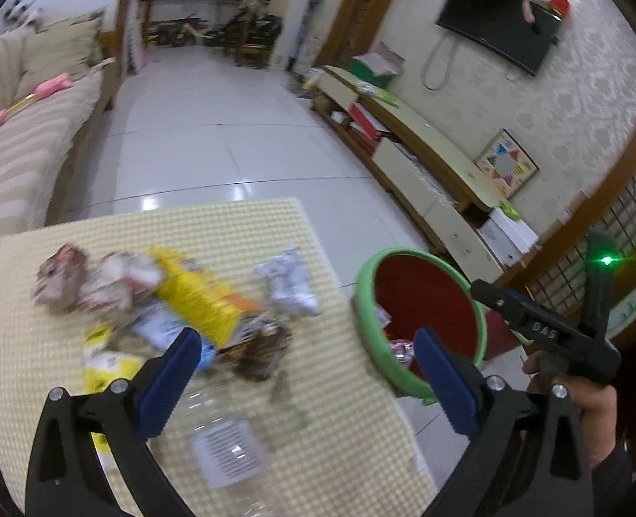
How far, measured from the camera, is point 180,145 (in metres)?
1.110

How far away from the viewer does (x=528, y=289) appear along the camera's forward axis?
1066mm

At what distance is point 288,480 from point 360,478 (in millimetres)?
79

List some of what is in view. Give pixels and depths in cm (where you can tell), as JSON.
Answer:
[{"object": "dark flat wall-mounted television", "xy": [502, 25]}, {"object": "pale patterned wall", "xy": [545, 114]}, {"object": "brown wooden lattice screen", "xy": [626, 209]}, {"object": "yellow box", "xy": [199, 298], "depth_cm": 20.4}]

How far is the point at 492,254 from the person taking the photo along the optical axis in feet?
3.222

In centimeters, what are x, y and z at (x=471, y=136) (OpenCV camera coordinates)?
(91.1, -71.3, 123.9)

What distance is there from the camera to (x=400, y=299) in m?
0.502

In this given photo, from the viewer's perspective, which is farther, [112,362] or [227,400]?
[227,400]

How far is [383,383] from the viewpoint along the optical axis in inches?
11.47

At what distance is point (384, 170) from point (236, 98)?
1.227 m

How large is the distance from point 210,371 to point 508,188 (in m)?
1.519

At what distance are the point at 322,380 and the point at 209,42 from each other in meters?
4.389

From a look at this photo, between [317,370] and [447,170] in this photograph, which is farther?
[447,170]

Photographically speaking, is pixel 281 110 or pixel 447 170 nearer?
pixel 447 170

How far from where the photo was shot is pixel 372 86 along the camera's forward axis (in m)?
1.382

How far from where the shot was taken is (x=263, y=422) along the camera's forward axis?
22.3 cm

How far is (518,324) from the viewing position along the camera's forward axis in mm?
137

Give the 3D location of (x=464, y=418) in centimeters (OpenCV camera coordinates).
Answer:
(4.7, 5.0, 6.2)
